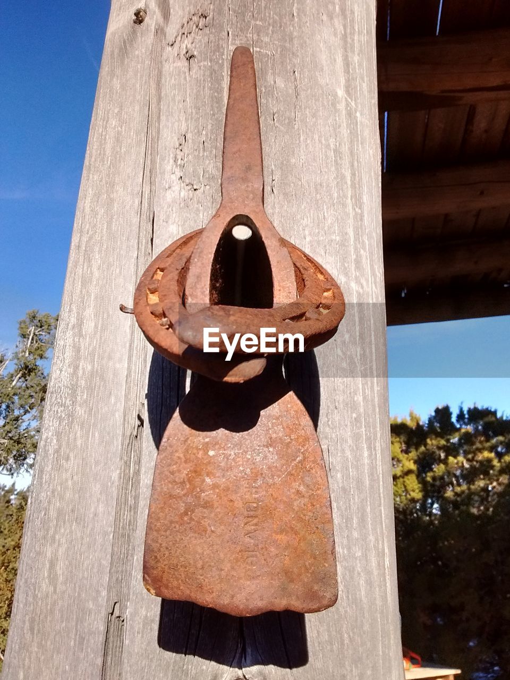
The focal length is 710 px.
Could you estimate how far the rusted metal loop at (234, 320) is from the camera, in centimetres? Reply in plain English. From the lens, the rusted metal loop at (234, 320) is about 39.2 cm away.
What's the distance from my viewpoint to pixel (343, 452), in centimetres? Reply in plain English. Seen from the camera, pixel (343, 452) lies at a depth of 50.6 cm.
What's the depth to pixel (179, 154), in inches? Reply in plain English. The distance between the lens and pixel (179, 154) is 22.5 in.
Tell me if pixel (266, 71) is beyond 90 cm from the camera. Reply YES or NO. NO
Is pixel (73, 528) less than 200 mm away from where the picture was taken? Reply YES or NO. NO
